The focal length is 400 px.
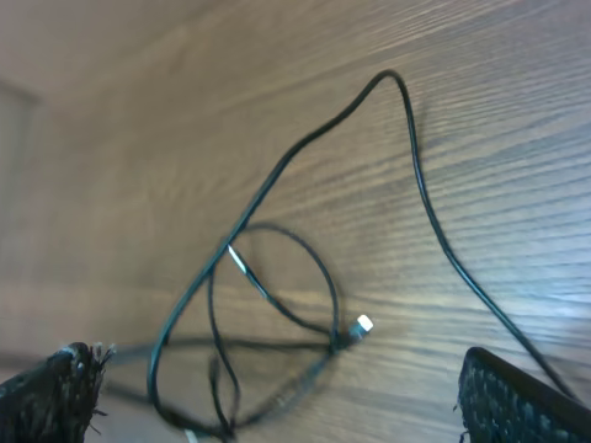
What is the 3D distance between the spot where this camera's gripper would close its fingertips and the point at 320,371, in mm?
247

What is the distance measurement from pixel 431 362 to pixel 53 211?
2.113ft

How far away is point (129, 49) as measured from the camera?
2.043ft

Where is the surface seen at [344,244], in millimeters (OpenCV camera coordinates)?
(41, 19, 338)

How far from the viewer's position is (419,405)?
0.278 m

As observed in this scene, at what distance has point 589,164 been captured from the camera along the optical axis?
0.828 feet

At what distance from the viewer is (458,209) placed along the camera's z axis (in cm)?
29.1

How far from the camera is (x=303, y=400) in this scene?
12.92 inches

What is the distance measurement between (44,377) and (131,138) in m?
0.551

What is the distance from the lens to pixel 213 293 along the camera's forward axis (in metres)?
0.411

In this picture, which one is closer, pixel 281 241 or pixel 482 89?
pixel 482 89

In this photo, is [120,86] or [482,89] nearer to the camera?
[482,89]

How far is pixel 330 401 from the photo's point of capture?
31.5cm

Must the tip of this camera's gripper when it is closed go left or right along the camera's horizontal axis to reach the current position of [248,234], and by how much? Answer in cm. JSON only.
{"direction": "left", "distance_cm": 4.5}

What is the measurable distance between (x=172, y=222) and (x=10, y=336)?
42.9 cm

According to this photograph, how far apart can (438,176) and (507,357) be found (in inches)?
5.22

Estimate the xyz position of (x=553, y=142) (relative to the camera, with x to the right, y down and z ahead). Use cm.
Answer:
(17.1, -5.3, 26.6)

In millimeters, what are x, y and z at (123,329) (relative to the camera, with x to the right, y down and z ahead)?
(-211, 132, 484)

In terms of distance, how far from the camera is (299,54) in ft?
1.359

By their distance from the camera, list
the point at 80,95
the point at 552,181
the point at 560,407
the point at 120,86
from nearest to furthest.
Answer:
the point at 560,407
the point at 552,181
the point at 120,86
the point at 80,95

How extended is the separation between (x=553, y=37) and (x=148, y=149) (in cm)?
46.0

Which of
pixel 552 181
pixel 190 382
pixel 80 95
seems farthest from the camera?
pixel 80 95

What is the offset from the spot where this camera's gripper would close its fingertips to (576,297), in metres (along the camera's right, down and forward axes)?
(0.171, 0.011, 0.147)

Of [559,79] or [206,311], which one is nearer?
[559,79]

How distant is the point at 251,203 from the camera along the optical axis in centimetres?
39.4

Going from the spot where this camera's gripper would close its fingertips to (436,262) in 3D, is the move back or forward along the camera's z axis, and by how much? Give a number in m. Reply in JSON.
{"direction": "forward", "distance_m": 0.197}

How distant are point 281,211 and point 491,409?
1.019 ft
